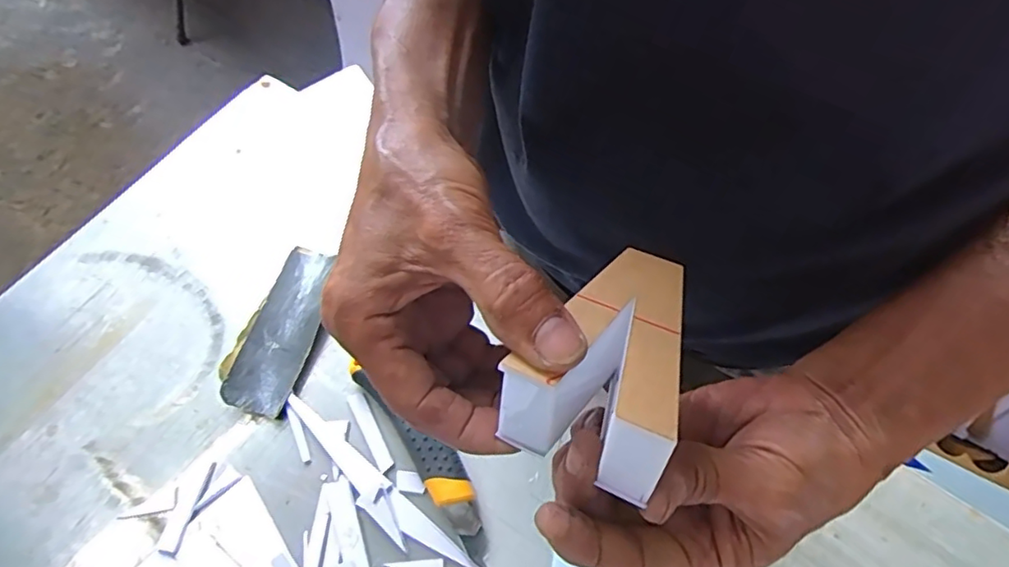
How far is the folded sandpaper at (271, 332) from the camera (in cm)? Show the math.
Edge pixels: (320, 253), (245, 412)
Physical size ≈ 14.1 cm
Apparent size = √((320 - 245)² + (412 - 253)²) = 176 px
Focal length ≈ 590 px
Distance from the camera = focal length · physical size / apparent size = 590 · 14.1 / 176 = 47.3 cm
